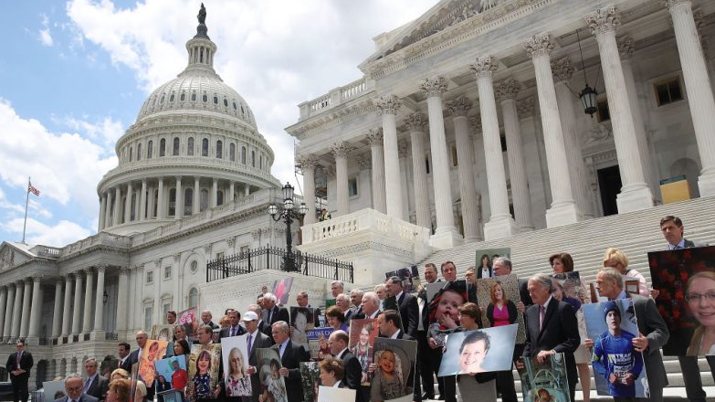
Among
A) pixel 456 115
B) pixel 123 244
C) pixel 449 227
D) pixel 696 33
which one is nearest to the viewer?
pixel 696 33

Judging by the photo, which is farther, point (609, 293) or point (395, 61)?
point (395, 61)

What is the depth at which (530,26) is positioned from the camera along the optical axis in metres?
27.3

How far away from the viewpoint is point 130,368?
10713 millimetres

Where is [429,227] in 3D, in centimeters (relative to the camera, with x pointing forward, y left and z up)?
(3285, -401, -145)

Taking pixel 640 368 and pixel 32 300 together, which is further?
pixel 32 300

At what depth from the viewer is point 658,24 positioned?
27791 mm

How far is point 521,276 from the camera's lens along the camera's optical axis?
1828 centimetres

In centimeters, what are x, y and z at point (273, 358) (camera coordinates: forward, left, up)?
(812, 116, -217)

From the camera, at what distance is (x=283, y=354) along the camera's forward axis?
8.46 metres

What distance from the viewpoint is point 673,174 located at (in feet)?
93.4

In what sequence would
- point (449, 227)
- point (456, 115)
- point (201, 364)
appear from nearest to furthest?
point (201, 364) → point (449, 227) → point (456, 115)

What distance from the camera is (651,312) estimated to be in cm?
612

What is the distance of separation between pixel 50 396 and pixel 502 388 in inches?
314

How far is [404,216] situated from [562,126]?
11.6 metres

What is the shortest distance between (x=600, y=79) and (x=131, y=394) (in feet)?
95.7

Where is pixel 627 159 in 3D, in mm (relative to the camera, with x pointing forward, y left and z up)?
(23521, -10751, 1652)

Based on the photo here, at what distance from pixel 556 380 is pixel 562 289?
5.14ft

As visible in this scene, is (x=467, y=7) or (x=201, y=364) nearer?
(x=201, y=364)

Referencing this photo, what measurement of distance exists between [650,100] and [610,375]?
90.1ft

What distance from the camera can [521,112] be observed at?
110 feet

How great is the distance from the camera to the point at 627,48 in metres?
28.2

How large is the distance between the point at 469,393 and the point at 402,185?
1208 inches
